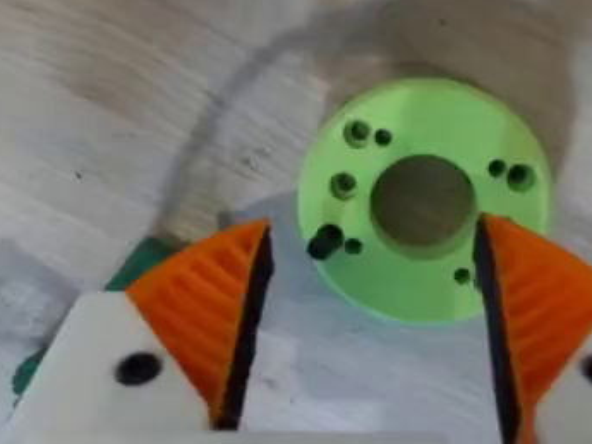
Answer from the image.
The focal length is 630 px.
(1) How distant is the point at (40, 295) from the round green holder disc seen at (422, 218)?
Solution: 16.1 cm
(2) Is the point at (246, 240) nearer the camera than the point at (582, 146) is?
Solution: yep
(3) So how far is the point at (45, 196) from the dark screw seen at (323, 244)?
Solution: 11.8 cm
